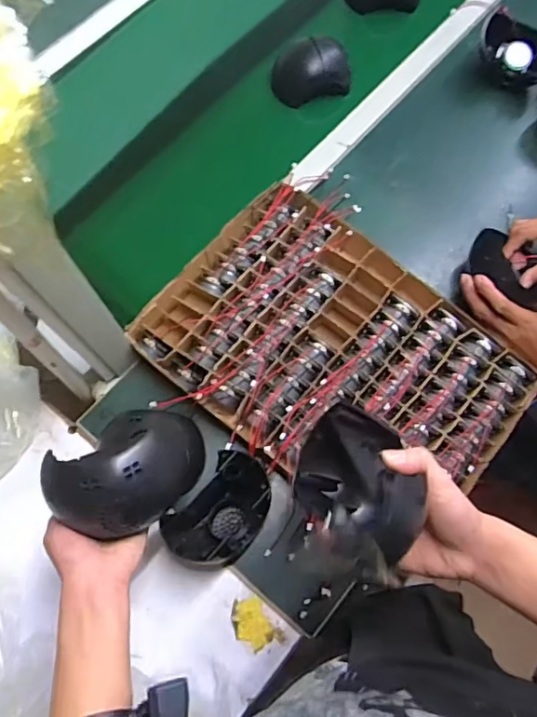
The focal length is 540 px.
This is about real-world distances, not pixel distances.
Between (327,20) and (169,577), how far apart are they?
922mm

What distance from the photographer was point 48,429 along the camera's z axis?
2.285 ft

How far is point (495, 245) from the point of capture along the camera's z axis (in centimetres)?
71.6

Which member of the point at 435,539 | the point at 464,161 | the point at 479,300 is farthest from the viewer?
the point at 464,161

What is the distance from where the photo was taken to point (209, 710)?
1.903 feet

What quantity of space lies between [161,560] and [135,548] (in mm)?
157

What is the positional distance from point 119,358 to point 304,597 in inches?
14.72

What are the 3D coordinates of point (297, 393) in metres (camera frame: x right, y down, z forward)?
(0.037, 0.044, 0.670)

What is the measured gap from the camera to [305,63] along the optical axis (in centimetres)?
84.9

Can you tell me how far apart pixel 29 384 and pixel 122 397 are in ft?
0.379

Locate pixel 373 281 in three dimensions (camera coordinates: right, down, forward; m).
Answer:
(0.144, -0.104, 0.724)

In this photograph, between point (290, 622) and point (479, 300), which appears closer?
point (290, 622)

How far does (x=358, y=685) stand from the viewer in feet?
1.264

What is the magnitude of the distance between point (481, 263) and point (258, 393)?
35.1 cm

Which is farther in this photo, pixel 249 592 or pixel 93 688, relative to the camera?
pixel 249 592

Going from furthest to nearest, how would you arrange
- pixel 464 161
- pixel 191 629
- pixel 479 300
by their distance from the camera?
1. pixel 464 161
2. pixel 479 300
3. pixel 191 629

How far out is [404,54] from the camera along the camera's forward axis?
3.006 ft

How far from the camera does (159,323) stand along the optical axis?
745 mm

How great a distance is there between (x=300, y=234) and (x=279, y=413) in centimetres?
25.7

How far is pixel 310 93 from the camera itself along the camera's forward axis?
0.878 m

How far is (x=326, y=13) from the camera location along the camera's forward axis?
37.05 inches

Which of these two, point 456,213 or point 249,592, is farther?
point 456,213

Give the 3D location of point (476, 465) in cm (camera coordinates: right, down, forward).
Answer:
(25.4, 13.0, 64.2)
